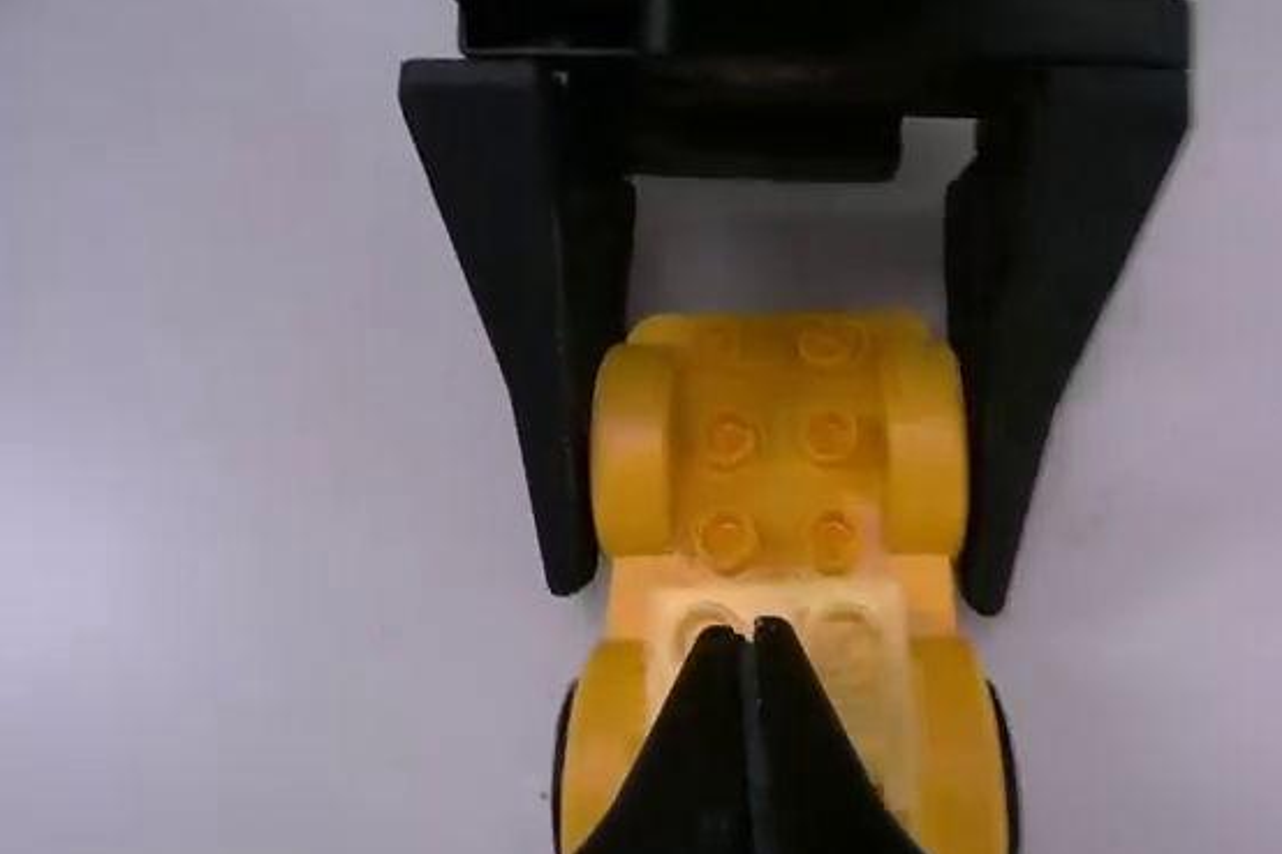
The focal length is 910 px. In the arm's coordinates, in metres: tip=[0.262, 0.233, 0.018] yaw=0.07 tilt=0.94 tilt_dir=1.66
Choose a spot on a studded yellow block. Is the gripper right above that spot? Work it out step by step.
Studded yellow block: at (778, 457)
Where the gripper would land: (760, 724)
Error right in the picture ≈ 0.004 m
Error up in the picture ≈ 0.034 m
Picture right, in the arm's axes = (cos(yaw), sin(yaw)) = (cos(0.07), sin(0.07)) = (0.998, 0.070)
Picture up, in the arm's axes = (-sin(yaw), cos(yaw)) = (-0.070, 0.998)
Move = error right * picture right + error up * picture up = 0.004 * (0.998, 0.070) + 0.034 * (-0.070, 0.998) = (0.002, 0.034) m
New position = tip + move = (0.262, 0.233) + (0.002, 0.034) = (0.264, 0.267) m
Length of the move = sqrt(0.002^2 + 0.034^2) = 0.034 m
Lined up (within 0.02 m)? 0.034 >= 0.02, so no
